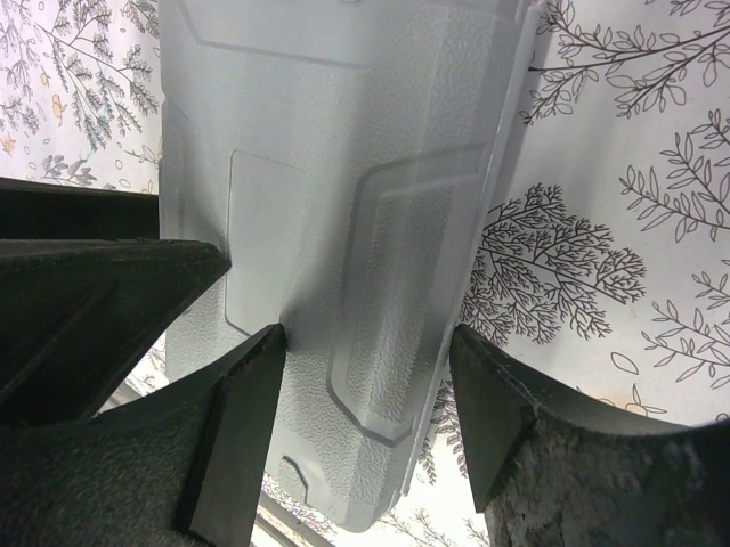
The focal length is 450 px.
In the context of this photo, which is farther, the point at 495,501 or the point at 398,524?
the point at 398,524

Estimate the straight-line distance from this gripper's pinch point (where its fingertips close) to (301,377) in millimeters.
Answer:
26

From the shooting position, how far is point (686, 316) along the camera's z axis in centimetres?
12.7

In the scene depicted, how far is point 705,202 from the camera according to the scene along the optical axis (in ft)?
0.389

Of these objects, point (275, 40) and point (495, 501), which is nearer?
point (495, 501)

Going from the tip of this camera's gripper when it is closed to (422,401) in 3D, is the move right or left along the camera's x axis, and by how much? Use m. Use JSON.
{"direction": "right", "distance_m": 0.018}

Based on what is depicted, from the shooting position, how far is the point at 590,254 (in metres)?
0.137

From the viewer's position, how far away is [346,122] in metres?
0.116

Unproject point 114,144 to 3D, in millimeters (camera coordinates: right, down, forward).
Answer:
(-147, -78, 256)

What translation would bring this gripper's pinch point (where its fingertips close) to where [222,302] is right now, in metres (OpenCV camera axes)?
(-0.053, -0.010, 0.015)

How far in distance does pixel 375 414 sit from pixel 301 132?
0.087 meters

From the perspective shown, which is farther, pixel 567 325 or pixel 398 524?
pixel 398 524

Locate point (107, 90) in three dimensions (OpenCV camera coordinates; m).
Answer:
(-0.147, -0.106, 0.248)

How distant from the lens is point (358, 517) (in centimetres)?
15.5

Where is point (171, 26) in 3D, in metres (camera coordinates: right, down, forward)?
(-0.063, -0.081, 0.142)

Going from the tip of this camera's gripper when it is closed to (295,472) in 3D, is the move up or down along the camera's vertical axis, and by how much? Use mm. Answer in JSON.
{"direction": "down", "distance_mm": 54}

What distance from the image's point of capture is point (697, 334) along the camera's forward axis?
127 millimetres

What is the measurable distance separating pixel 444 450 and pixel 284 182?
0.416 ft

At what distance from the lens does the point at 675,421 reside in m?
0.136

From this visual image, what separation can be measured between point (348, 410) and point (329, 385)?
10mm

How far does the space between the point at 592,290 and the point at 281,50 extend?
116 millimetres

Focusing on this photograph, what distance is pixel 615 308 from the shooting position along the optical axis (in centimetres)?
13.7

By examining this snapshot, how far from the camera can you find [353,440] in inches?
5.71

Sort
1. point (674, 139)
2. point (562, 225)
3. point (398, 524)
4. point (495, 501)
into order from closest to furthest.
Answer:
point (495, 501) → point (674, 139) → point (562, 225) → point (398, 524)

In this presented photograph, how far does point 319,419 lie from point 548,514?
9.4 cm

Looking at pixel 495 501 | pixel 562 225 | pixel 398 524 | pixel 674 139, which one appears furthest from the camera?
pixel 398 524

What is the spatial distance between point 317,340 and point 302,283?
0.74 inches
